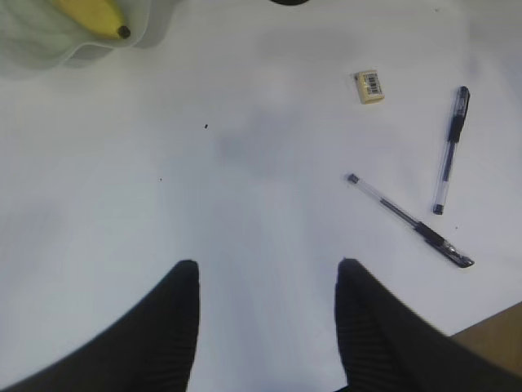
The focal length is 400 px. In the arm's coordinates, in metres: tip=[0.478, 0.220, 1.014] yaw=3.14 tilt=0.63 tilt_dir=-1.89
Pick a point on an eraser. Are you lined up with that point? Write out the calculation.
Eraser: pixel (369, 86)
Going straight down, the gripper lands at: (204, 278)
Error right in the picture ~ 0.162 m
Error up in the picture ~ 0.194 m
Picture right, in the arm's axes = (cos(yaw), sin(yaw)) = (cos(3.14), sin(3.14)) = (-1.000, 0.002)
Picture up, in the arm's axes = (-sin(yaw), cos(yaw)) = (-0.002, -1.000)
Move = error right * picture right + error up * picture up = 0.162 * (-1.000, 0.002) + 0.194 * (-0.002, -1.000) = (-0.162, -0.194) m
New position = tip + move = (0.478, 0.220) + (-0.162, -0.194) = (0.316, 0.026) m
Length of the move = sqrt((-0.162)**2 + (-0.194)**2) = 0.253 m
Lined up (within 0.02 m)? 0.253 >= 0.02, so no
